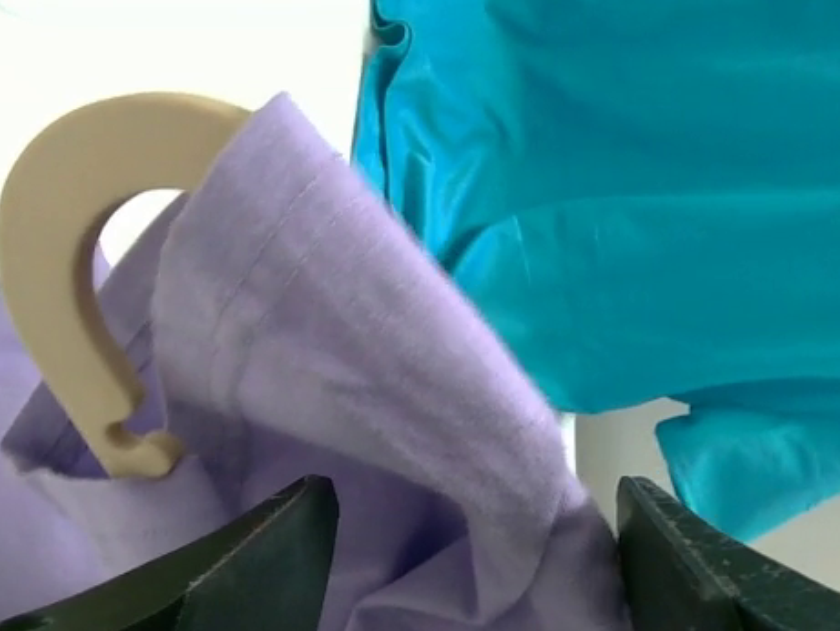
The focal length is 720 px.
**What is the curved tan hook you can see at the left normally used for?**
It is normally used for hanging something up.

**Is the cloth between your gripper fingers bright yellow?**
No, it's light purple.

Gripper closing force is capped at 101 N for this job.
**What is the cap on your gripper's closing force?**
101 N

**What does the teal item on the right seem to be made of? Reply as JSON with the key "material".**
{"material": "fabric"}

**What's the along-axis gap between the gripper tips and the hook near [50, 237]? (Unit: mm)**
Looks like 18 mm.

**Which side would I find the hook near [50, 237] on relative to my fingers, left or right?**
Left, I think.

